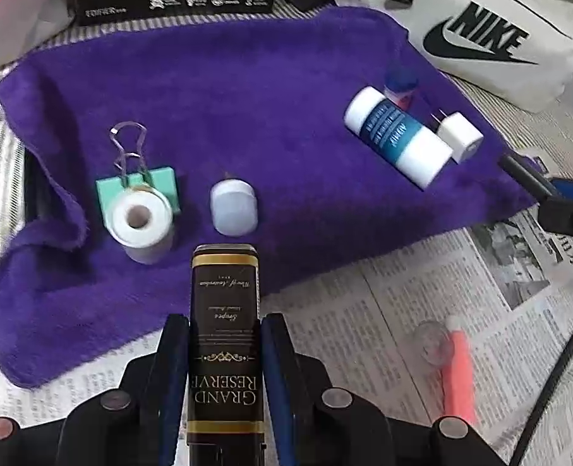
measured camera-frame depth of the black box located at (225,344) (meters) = 0.12
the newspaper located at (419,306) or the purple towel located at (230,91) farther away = purple towel
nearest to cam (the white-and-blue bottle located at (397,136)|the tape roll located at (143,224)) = tape roll
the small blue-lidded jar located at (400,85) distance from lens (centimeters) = 28
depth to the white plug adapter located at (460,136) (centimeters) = 27
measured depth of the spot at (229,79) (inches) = 11
